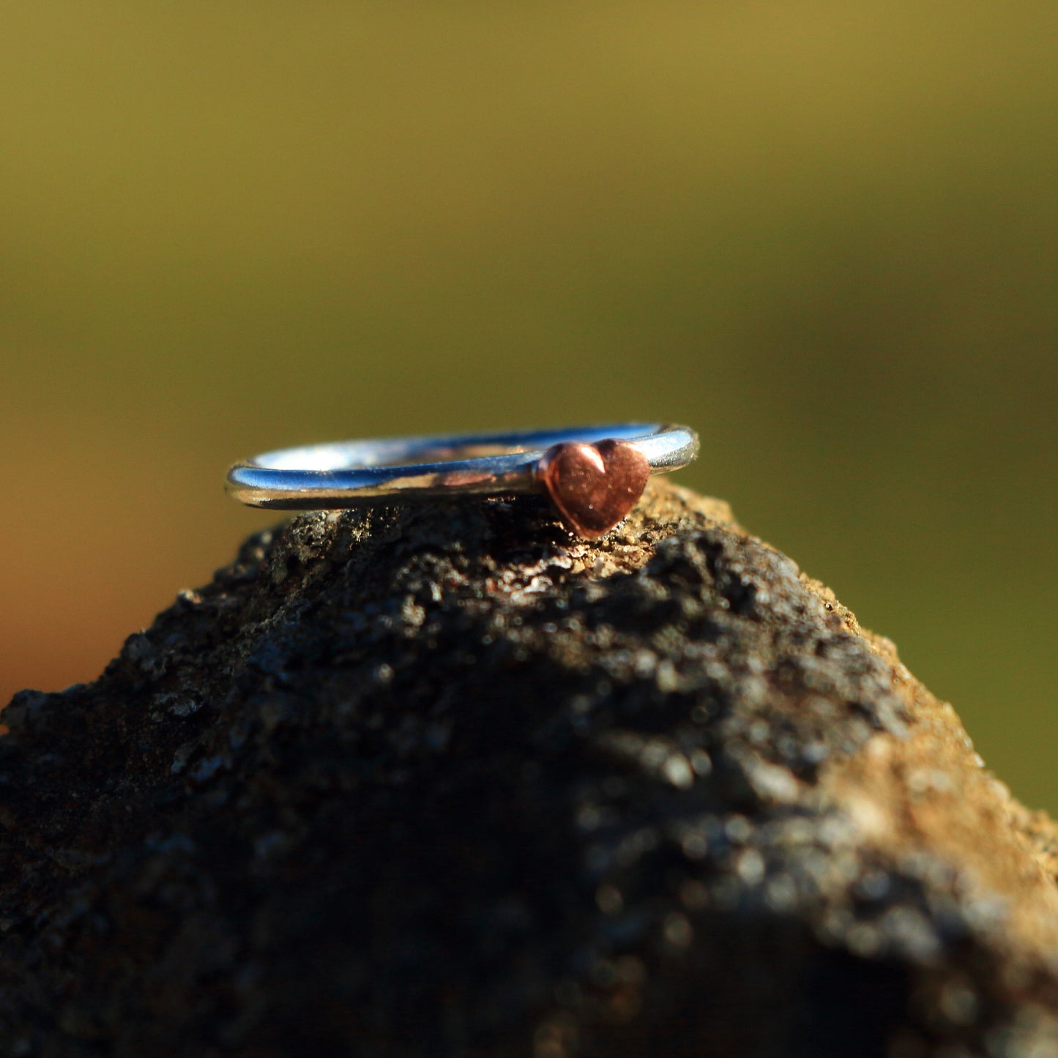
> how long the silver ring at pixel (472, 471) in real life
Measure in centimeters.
2.0 cm
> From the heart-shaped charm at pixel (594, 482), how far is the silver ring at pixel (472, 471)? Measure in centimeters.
0.5 cm
